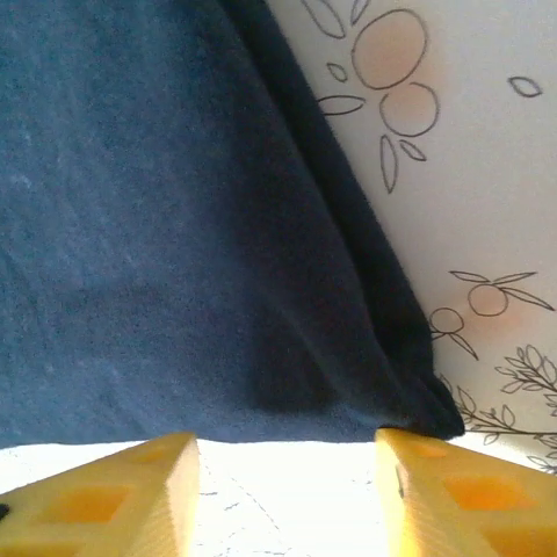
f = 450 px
Q: Lateral offset direction of the navy hem at (186, 422) relative to the TCP: left or right?
A: left
Q: Report the distance the navy hem at (186, 422) lies ahead of the fingertips along the gripper's heading.
A: 28 millimeters
